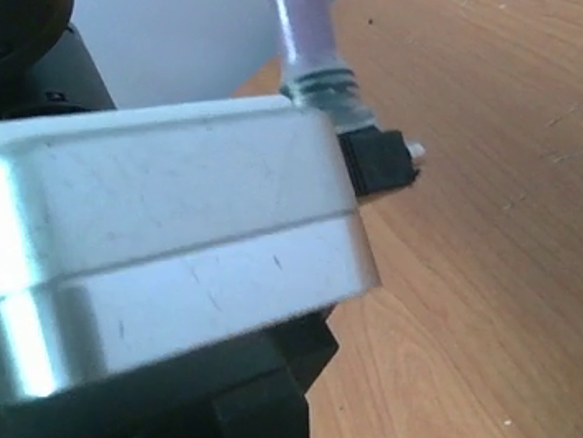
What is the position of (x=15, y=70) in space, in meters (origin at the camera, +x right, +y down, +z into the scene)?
(-0.061, -0.033, 0.144)

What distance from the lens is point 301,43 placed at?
0.319ft

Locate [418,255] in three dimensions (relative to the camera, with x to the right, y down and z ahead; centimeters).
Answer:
(6.8, 1.9, 34.7)

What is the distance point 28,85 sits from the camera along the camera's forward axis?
0.158 metres

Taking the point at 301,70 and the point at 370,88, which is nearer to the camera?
the point at 301,70

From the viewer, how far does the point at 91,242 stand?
0.199 feet

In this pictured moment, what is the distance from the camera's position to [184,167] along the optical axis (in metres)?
0.067

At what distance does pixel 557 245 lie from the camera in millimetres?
291

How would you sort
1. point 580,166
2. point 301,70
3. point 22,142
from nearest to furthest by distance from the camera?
point 22,142 < point 301,70 < point 580,166

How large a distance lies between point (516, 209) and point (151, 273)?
287 millimetres

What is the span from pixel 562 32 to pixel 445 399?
22.8cm

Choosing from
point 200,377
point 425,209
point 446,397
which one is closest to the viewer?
point 200,377

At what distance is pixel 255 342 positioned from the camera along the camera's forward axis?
13.0 cm

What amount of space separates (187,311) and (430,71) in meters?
0.407

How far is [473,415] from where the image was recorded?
0.272m

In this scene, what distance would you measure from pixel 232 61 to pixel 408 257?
40.3 centimetres

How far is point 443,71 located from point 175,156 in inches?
15.43

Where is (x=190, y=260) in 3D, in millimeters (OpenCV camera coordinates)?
(-10, 4, 65)

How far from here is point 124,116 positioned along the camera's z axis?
0.218 feet

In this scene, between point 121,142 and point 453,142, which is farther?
point 453,142

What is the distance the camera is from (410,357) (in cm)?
31.2
